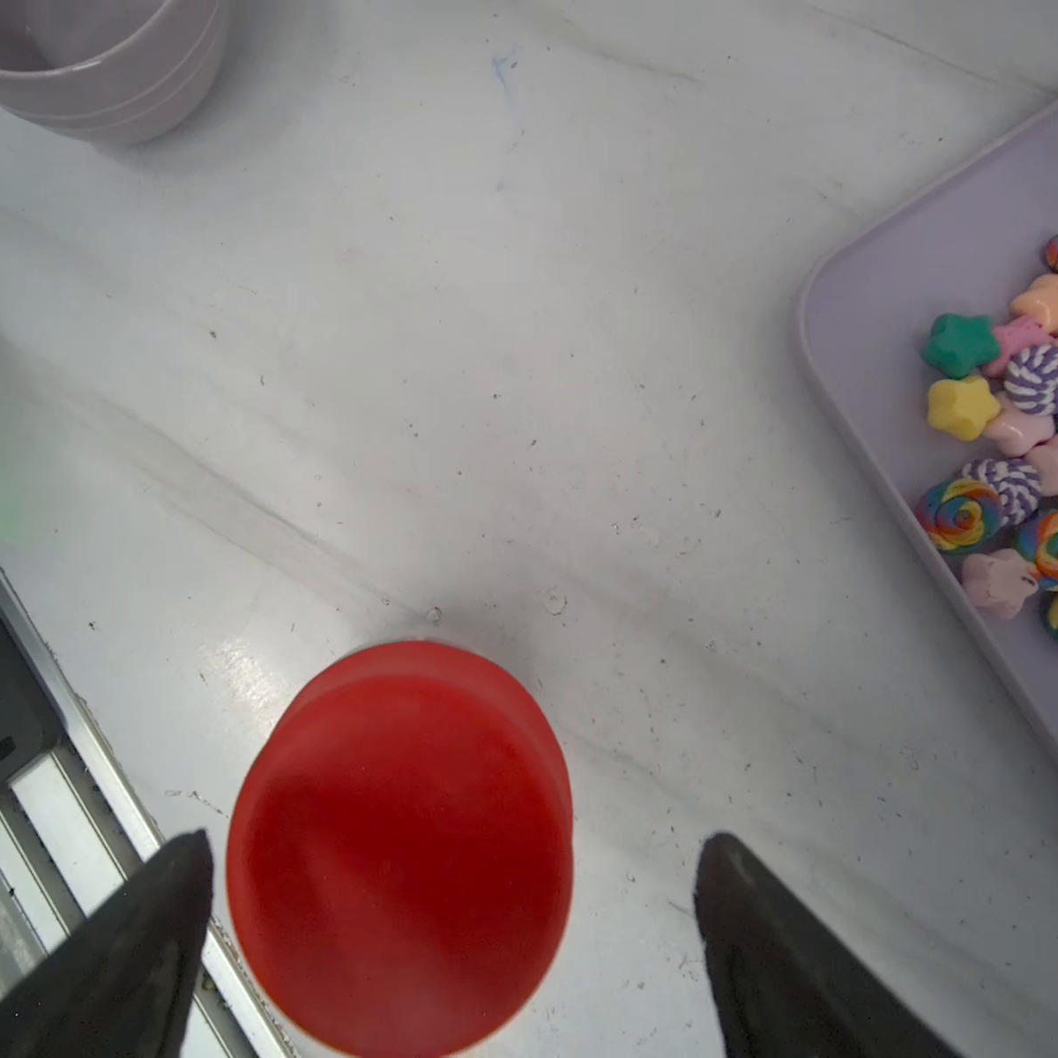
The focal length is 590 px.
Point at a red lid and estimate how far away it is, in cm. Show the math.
Location: (398, 853)
Opposite edges: (227, 849), (573, 849)
Span in the image = 573 - 227 = 346 px
True span: about 6.3 cm
Distance = focal length * true span / span in the image = 590 * 6.3 / 346 = 10.7 cm
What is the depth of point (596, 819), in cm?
23.1
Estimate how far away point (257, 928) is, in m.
0.106
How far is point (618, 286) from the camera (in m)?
0.248
